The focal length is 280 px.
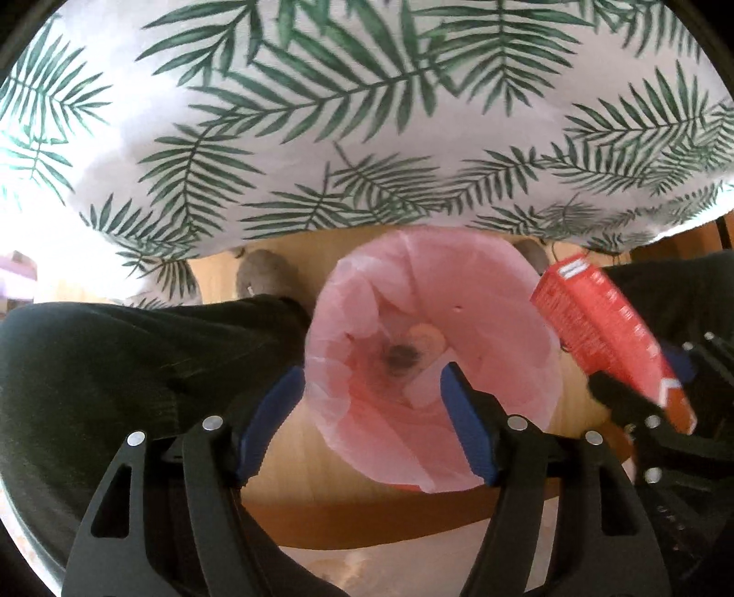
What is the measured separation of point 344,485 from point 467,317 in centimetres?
42.4

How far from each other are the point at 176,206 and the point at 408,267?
0.250m

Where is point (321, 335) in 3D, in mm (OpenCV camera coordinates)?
(-42, 34, 276)

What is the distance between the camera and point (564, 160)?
0.136 meters

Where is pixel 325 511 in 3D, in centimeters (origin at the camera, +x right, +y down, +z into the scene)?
(-8.7, 46.4, 49.2)

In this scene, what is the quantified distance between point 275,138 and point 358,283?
0.183 meters

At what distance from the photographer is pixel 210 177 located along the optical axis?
13.7cm

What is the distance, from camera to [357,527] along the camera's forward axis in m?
0.485

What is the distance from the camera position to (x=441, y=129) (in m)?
0.124

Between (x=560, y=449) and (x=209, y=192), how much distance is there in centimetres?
21.3

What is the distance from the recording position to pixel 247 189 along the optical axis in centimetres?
15.9

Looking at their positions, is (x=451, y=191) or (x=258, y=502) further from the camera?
(x=258, y=502)

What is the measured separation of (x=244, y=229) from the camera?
199 millimetres

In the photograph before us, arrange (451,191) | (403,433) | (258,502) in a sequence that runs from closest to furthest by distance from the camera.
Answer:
(451,191) → (403,433) → (258,502)

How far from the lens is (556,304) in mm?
129

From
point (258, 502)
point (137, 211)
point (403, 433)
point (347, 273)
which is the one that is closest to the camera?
point (137, 211)

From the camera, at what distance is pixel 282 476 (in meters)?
0.503

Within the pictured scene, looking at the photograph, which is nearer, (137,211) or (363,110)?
(363,110)

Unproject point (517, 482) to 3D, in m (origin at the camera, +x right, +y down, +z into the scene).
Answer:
(0.037, 0.044, 0.051)

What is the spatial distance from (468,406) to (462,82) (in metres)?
0.129

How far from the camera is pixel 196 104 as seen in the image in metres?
0.084

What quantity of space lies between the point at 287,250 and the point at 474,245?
1.258 feet

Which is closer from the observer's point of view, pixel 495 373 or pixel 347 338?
pixel 347 338
